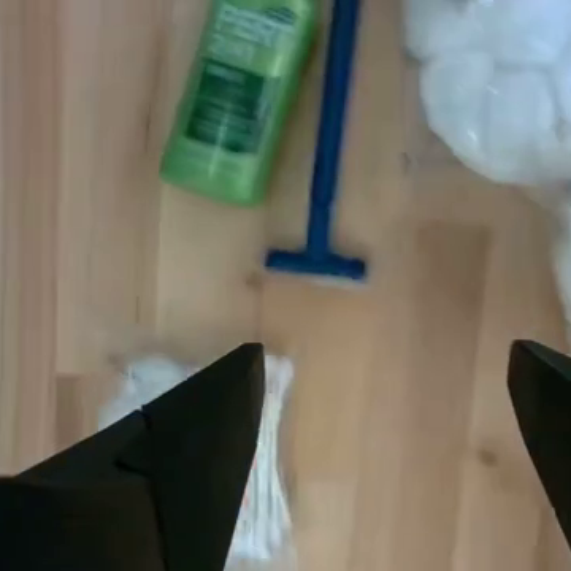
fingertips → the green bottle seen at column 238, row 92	12.0 centimeters
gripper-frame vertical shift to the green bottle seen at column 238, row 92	up 5.5 centimeters
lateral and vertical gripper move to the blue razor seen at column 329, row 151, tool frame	left 1.8 centimeters, then up 3.3 centimeters
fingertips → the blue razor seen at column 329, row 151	11.3 centimeters
